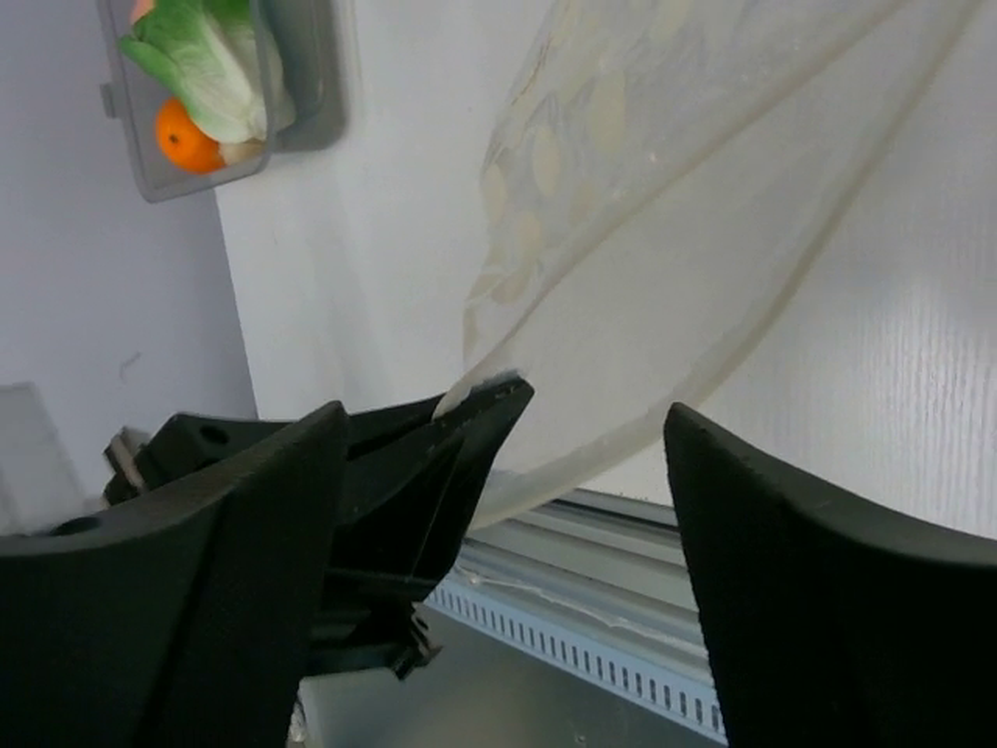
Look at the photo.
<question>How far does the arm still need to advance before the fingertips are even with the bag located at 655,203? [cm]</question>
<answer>21.3</answer>
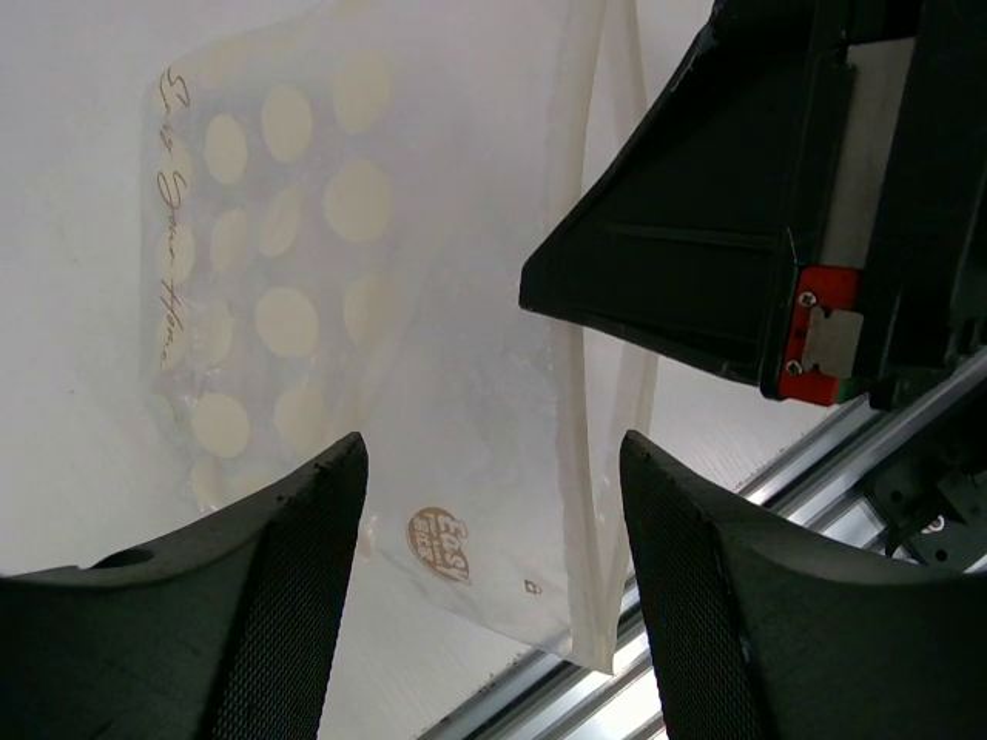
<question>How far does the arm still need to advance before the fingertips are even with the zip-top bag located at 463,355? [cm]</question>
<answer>13.5</answer>
